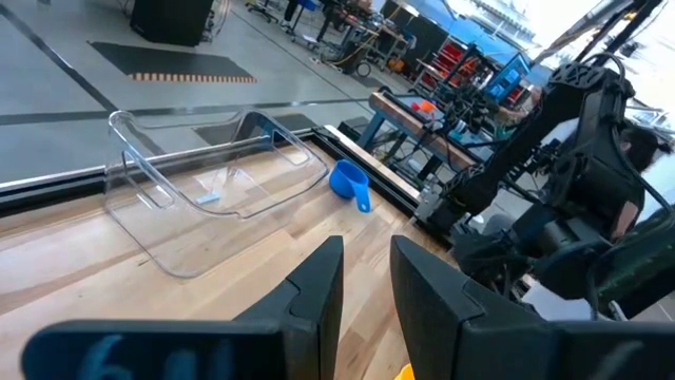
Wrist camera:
1. So how far is the spot at 34,217 from the spot at 657,262 in meters? Round it.
Close to 0.79 meters.
2. How far off is the spot at 34,217 from whoever took this picture in meters? Round it.
It's 0.33 meters away.
3. Estimate how far from the lens the spot at 478,126 is. Give it in meters. Round it.
2.08 meters.
4. closer one? the spot at 657,262 / the spot at 625,157
The spot at 625,157 is closer to the camera.
